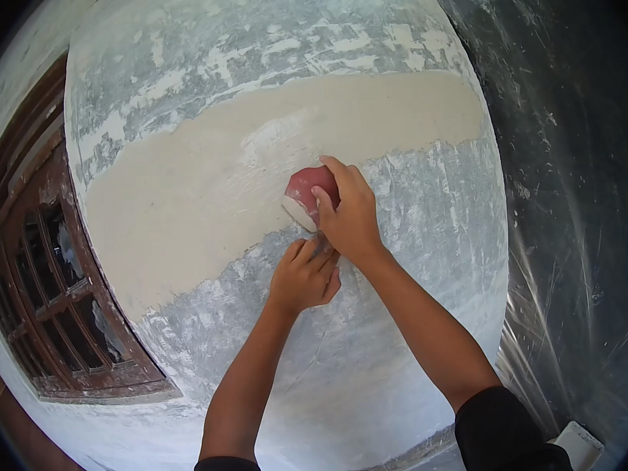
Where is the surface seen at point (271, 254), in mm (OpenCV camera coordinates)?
(-69, 31, 384)

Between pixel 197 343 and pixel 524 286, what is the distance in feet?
2.98

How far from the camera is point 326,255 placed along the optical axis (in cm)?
36.6

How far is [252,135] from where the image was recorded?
34.1 cm

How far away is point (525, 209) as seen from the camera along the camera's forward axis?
1.483ft

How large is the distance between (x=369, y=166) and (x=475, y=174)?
0.847 ft

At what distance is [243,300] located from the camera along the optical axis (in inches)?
15.25

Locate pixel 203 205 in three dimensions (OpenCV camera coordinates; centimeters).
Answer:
(-17.4, -4.7, 34.8)

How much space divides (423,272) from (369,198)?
9.74 inches

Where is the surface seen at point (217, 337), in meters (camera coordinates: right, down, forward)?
(-0.180, 0.187, 0.393)

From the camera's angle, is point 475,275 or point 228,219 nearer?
point 228,219

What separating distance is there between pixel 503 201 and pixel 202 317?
71.2 cm

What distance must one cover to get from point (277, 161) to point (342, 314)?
29.1 centimetres

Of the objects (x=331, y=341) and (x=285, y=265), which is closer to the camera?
(x=285, y=265)

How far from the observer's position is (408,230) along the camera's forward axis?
420mm

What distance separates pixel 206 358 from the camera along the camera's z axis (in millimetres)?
398

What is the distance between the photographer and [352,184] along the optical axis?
28.5cm

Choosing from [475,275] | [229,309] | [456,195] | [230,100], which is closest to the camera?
[230,100]

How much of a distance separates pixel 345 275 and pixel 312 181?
0.18m

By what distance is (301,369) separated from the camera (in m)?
0.44

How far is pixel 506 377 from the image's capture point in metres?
0.74

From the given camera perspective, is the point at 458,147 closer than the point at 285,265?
No

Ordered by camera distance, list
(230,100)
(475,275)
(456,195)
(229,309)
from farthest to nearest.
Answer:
1. (475,275)
2. (456,195)
3. (229,309)
4. (230,100)
